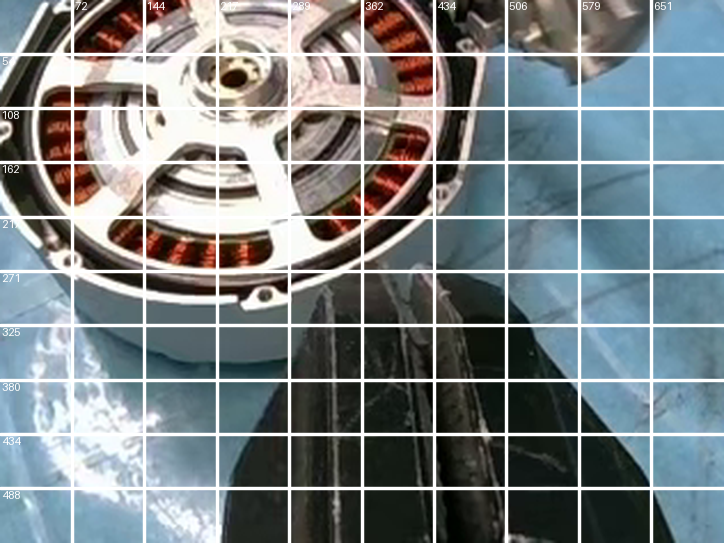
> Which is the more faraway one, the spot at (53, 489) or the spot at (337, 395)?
the spot at (53, 489)
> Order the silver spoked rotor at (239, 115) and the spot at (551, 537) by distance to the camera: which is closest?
the spot at (551, 537)
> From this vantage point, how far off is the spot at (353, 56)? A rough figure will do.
17 cm
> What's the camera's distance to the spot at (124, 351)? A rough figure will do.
17 cm
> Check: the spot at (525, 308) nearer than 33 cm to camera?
yes
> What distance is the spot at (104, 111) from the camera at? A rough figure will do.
17 cm
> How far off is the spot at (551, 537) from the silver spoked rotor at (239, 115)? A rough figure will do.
12 cm
